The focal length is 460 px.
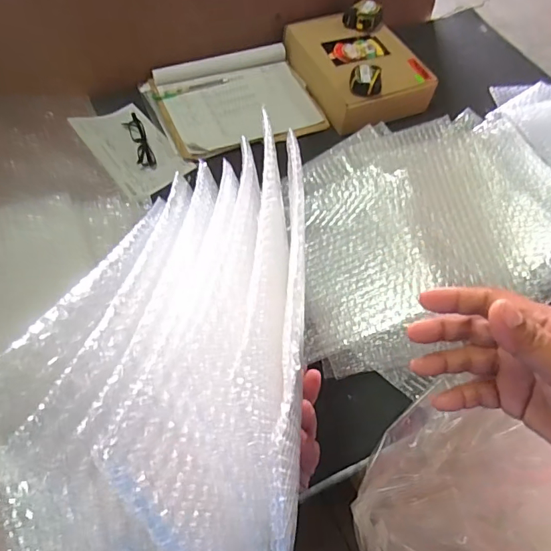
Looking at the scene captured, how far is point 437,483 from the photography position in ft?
1.862

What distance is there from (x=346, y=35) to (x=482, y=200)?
0.484 meters

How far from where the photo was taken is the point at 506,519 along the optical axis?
0.623m

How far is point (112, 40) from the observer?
0.884 metres

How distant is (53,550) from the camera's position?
439mm

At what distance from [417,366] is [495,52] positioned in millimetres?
1042

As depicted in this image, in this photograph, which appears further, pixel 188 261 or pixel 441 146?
pixel 441 146

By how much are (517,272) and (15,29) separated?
899mm

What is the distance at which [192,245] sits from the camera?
0.968ft

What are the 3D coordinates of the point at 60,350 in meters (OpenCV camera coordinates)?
(-0.104, 0.036, 0.223)

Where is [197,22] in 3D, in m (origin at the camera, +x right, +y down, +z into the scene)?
(-0.159, -0.518, 0.944)

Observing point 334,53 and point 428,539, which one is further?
point 334,53

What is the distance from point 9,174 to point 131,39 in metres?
0.386

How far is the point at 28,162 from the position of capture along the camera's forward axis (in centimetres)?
73.8

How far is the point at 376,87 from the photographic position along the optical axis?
0.850m

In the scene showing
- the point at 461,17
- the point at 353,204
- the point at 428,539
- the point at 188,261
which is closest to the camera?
the point at 188,261

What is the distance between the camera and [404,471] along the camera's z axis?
577 mm

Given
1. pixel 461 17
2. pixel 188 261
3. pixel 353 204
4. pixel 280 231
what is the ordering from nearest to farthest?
pixel 188 261 < pixel 280 231 < pixel 353 204 < pixel 461 17

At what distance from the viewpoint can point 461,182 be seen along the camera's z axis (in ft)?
2.410

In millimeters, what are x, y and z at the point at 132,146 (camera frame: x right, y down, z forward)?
(-263, -237, 846)

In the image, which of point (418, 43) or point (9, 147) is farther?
point (418, 43)

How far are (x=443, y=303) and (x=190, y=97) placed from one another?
0.775 m

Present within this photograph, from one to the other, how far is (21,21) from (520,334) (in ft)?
2.972
